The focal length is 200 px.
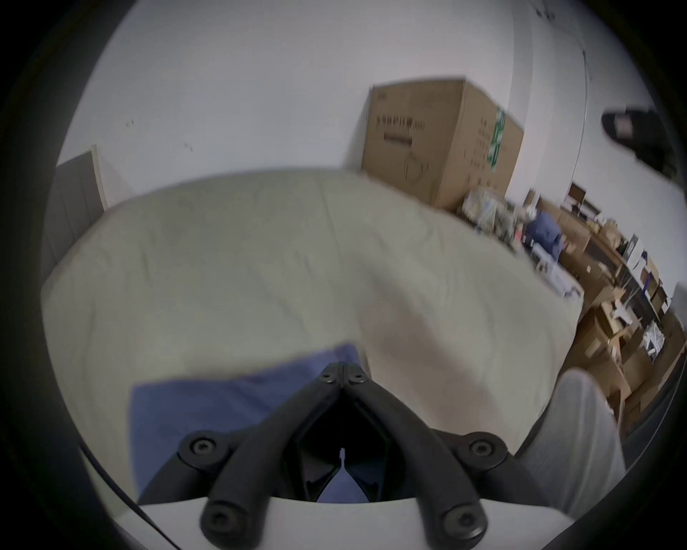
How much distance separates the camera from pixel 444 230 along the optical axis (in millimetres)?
519

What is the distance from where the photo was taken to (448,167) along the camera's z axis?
1.868 ft

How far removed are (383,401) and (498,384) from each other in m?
0.24

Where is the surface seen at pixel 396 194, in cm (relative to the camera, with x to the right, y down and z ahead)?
(20.5, -31.7, 73.1)

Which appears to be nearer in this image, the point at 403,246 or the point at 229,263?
the point at 229,263

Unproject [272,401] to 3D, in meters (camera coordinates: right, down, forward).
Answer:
(-0.066, 0.116, 0.157)

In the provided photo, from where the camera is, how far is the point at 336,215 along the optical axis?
1.599ft

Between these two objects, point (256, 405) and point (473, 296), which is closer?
point (256, 405)

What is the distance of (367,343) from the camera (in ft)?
0.75

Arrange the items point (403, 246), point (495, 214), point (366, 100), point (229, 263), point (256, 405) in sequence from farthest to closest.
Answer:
1. point (366, 100)
2. point (495, 214)
3. point (403, 246)
4. point (229, 263)
5. point (256, 405)

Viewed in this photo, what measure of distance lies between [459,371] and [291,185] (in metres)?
0.71

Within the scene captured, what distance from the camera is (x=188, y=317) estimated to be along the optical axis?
8.36 inches

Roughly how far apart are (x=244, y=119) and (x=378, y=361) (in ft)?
3.51

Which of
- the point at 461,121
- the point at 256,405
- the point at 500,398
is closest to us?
the point at 256,405

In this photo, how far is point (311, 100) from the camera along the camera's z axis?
740mm

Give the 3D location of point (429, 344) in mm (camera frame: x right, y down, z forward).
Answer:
(109, 88, 237)

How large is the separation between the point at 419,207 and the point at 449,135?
28.3cm

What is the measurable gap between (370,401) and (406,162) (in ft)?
2.88

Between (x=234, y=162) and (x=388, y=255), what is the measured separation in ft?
2.98

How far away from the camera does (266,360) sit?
196mm

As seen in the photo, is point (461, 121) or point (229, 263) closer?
point (229, 263)

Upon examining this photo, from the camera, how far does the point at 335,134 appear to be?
90.3 cm

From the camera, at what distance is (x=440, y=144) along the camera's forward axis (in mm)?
556
